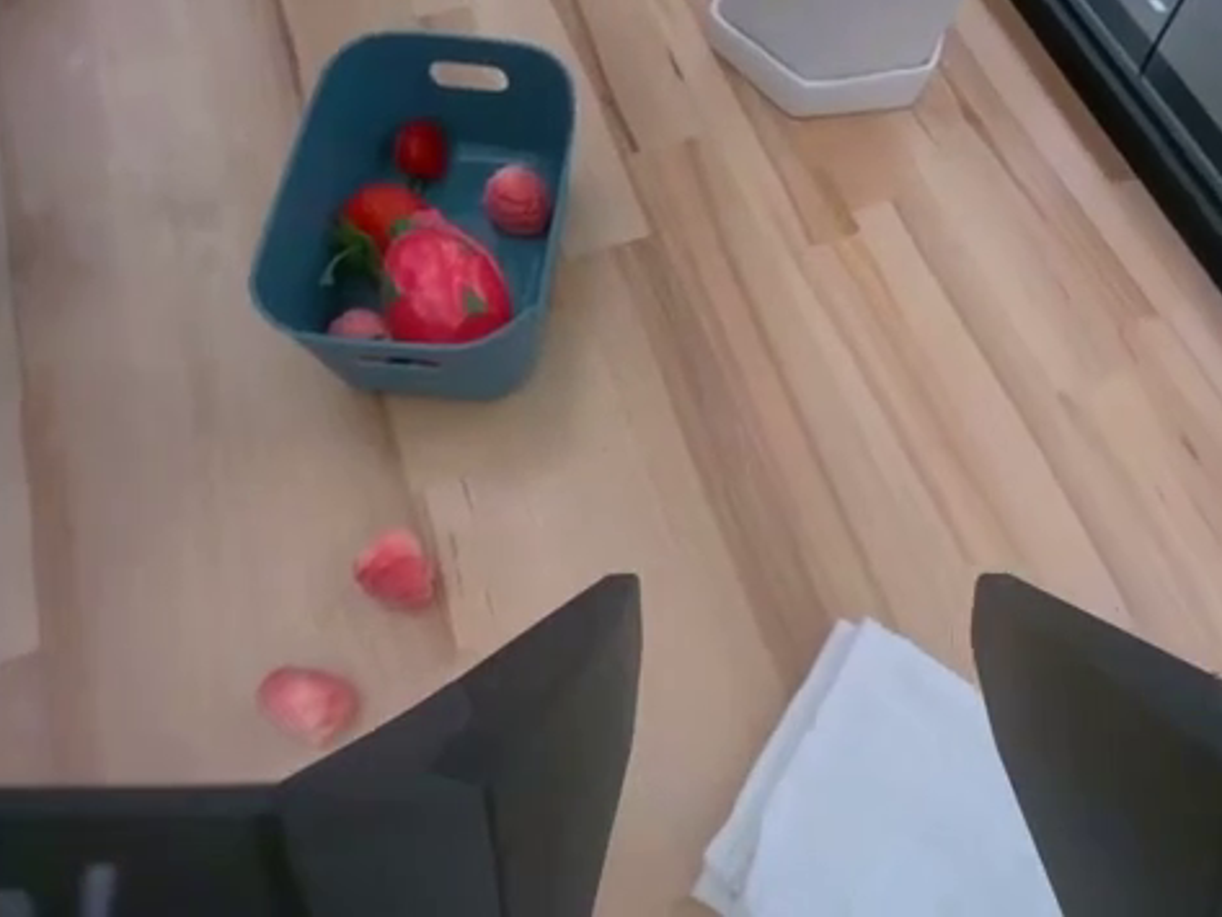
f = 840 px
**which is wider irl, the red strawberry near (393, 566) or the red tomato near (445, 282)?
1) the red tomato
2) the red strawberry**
1)

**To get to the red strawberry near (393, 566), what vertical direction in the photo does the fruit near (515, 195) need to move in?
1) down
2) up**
1)

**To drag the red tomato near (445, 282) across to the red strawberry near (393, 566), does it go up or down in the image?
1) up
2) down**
2)

